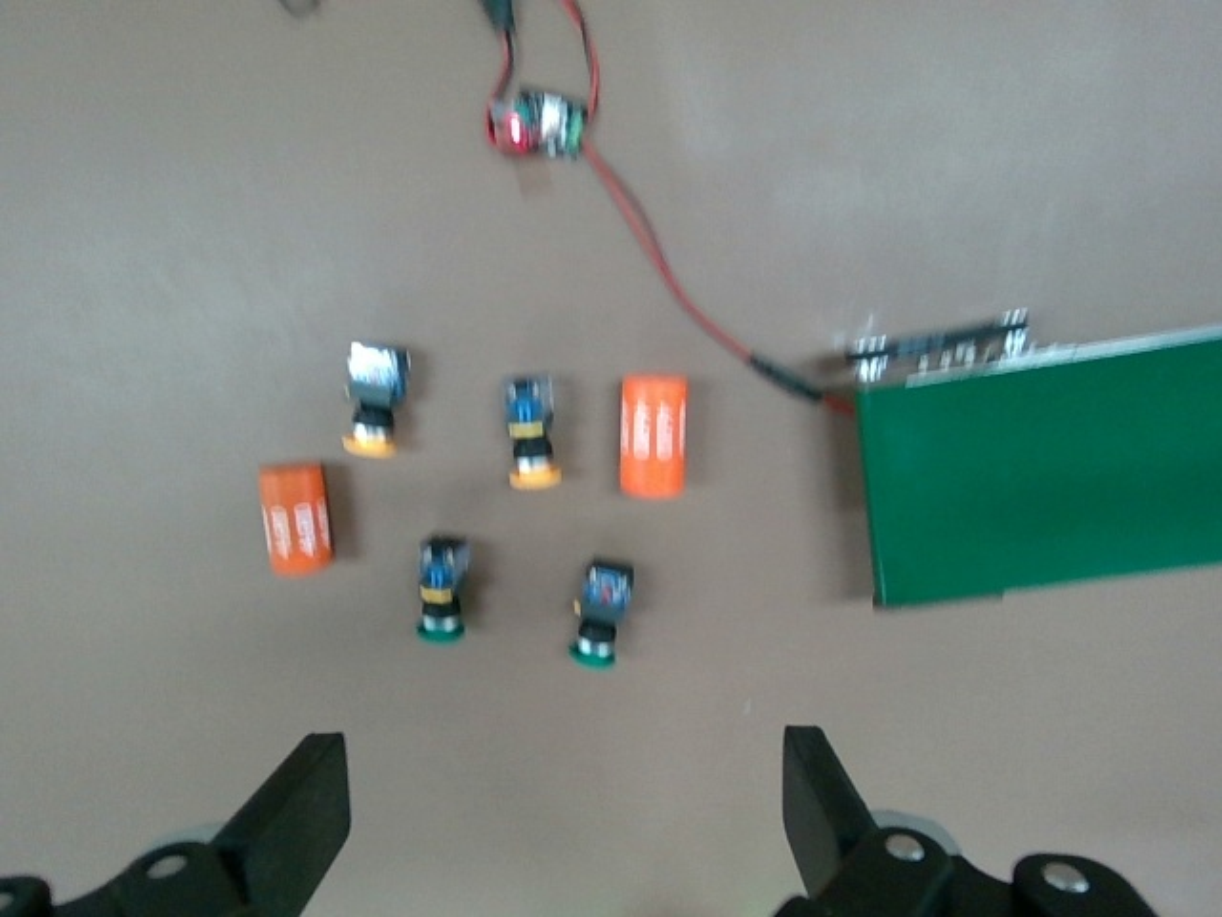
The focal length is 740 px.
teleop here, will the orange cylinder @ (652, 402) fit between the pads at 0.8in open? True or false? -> false
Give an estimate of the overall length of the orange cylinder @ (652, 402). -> approx. 3.3in
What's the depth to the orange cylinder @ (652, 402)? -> approx. 19.8in
